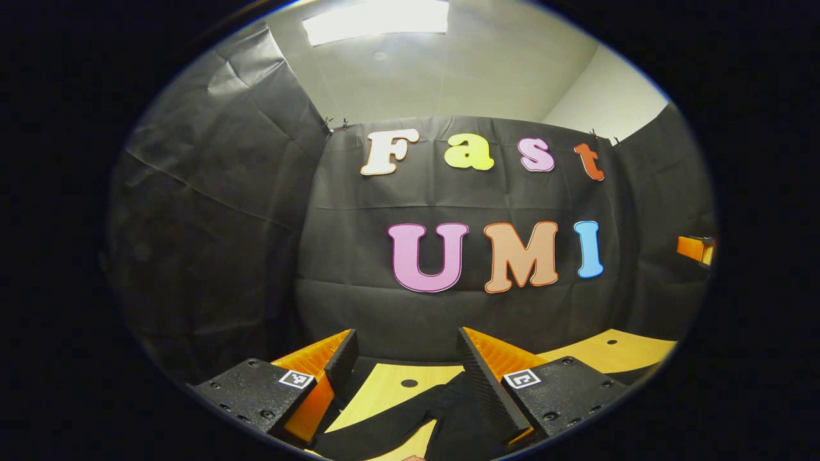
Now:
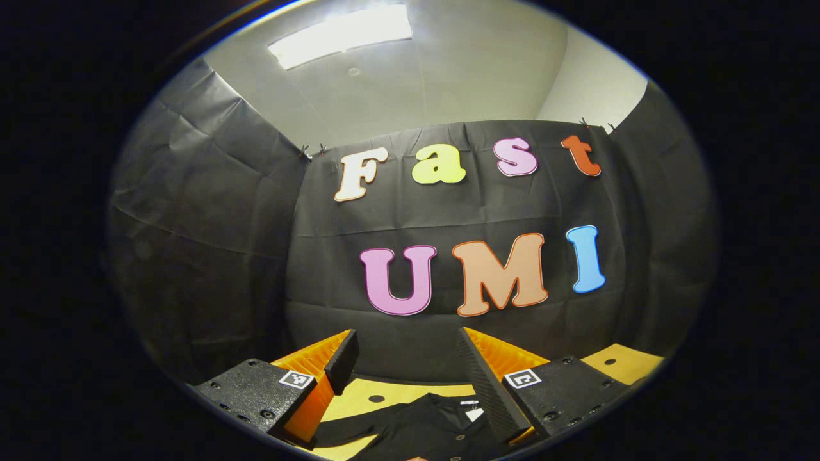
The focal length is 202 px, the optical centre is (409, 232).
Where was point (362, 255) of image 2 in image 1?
[391, 229]
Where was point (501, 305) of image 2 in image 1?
[521, 283]
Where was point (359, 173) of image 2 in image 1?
[389, 150]
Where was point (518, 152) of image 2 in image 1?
[539, 151]
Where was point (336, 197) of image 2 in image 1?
[362, 171]
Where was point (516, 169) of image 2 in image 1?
[537, 166]
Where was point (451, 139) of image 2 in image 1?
[480, 131]
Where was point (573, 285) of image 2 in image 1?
[578, 270]
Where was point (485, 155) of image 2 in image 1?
[510, 149]
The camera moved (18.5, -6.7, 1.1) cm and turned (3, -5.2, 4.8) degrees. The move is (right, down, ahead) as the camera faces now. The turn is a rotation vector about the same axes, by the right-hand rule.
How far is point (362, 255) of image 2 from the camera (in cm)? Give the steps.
Match in image 1: (391, 229)
Lens distortion: small
Corrected for the turn = (391, 229) rotated by (-3, 5.2, -4.8) degrees = (410, 240)
Shift in x = 410 - 362 = 48 px
Pixels from centre = 410 - 409 = 1 px
Depth = (focal length * move right - pixels from centre * move ahead) / shift = (202 * 18.5 - 1 * 1.1) / 48 = (3737 - 1.1) / 48 = 3735.9 / 48 = 77.8 cm
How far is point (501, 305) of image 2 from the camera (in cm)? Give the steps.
Match in image 1: (521, 283)
Lens distortion: too large to triangulate
Depth by eye ~ 59.6 cm
